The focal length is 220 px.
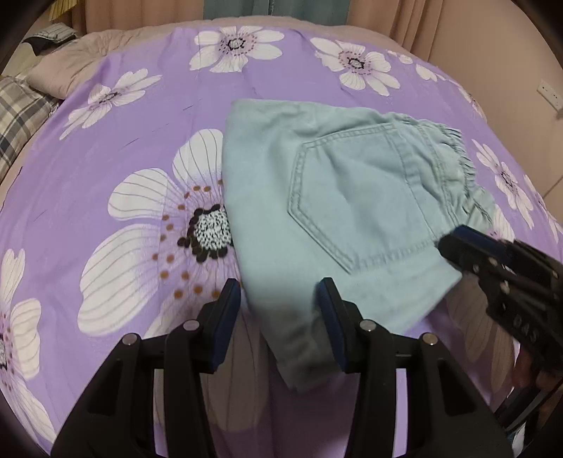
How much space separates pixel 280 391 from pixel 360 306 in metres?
0.064

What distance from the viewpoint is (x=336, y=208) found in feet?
0.437

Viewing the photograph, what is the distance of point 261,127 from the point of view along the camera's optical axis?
0.492ft

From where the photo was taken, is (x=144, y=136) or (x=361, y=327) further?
(x=144, y=136)

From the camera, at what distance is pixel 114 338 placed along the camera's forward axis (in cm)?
9.0

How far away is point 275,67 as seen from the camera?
326mm

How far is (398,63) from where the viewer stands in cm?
39.4

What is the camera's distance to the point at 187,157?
0.590ft

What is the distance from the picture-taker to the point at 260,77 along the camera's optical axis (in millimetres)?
302

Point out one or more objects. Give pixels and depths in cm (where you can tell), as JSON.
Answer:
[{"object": "purple flowered sheet", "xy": [140, 140], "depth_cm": 19.4}, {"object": "wall socket", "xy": [551, 93]}]

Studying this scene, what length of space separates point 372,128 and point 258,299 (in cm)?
15.2

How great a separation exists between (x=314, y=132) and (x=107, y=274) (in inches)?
7.23

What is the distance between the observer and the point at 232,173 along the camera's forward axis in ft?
0.463

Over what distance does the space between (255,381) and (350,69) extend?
0.532 meters

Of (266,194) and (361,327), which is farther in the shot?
(266,194)

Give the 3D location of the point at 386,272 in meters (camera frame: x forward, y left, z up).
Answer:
(0.118, -0.063, -0.026)

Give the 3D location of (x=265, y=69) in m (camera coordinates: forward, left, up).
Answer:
(0.320, 0.033, 0.300)

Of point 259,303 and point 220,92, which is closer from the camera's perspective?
point 259,303
